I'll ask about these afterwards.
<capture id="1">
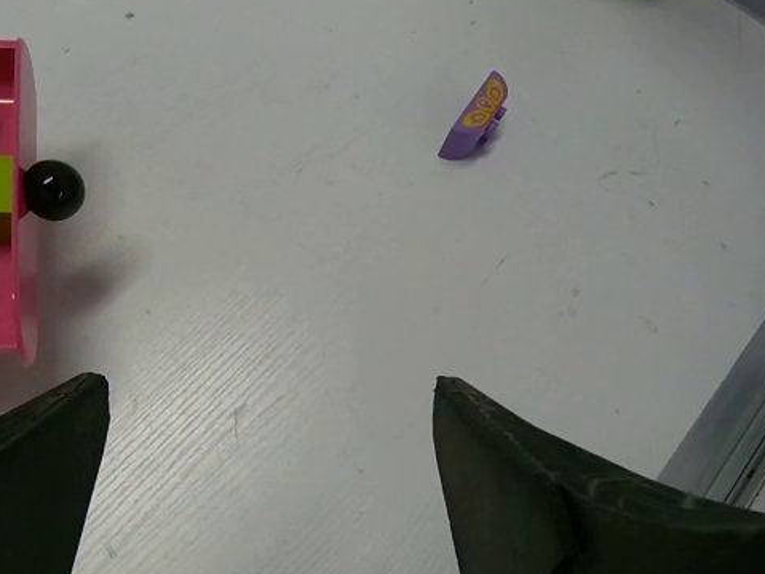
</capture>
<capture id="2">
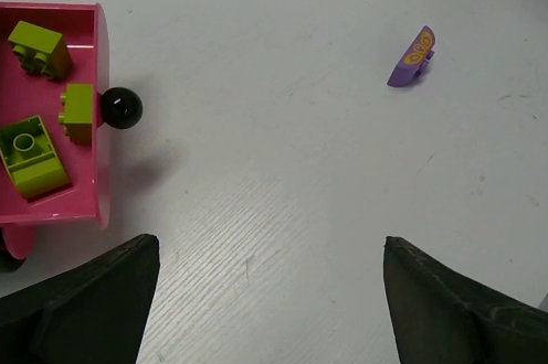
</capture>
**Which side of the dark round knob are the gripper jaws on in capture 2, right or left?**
Right.

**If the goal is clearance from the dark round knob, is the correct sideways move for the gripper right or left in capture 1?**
Right.

